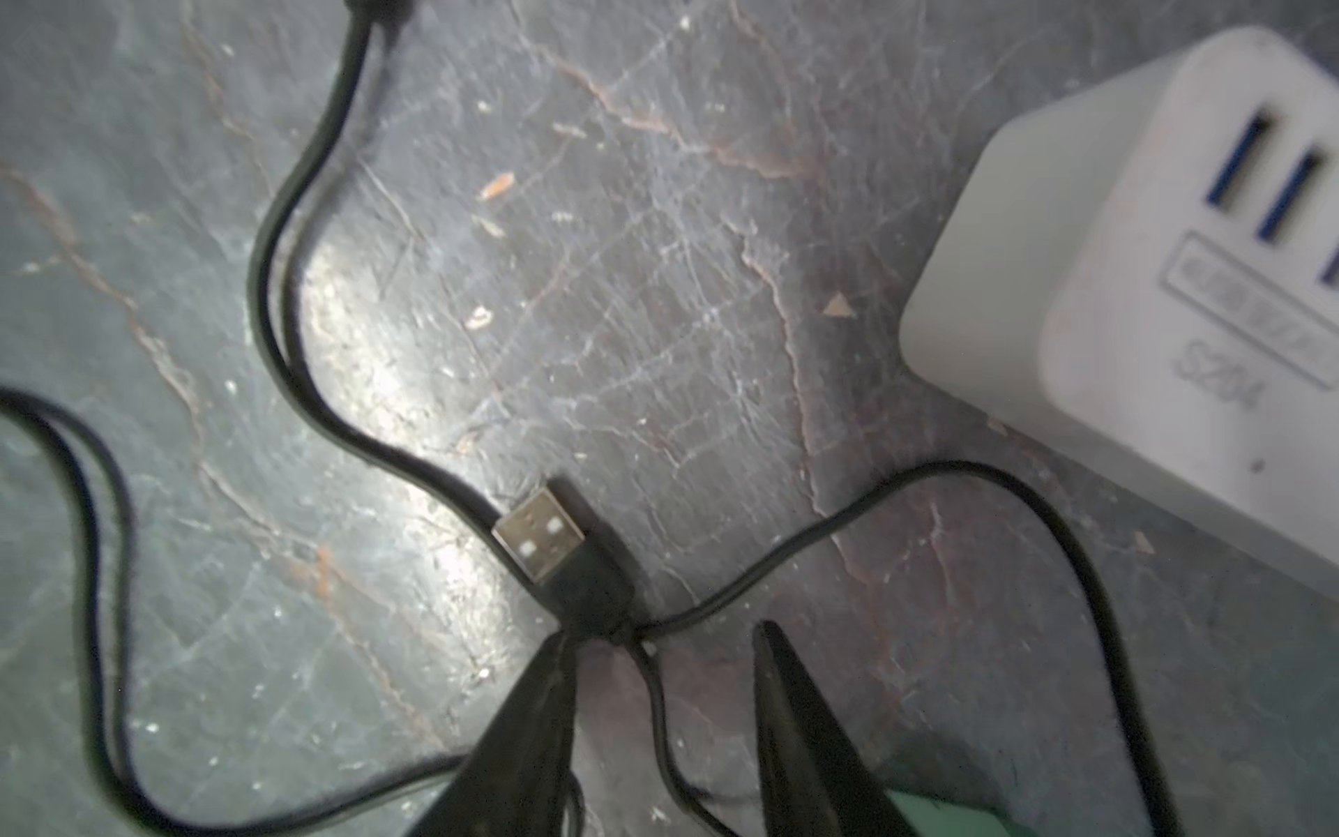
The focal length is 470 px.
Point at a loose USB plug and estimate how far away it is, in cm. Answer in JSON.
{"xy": [540, 537], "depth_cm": 9.3}
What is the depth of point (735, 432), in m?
0.09
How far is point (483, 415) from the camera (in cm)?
8.8
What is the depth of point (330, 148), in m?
0.08
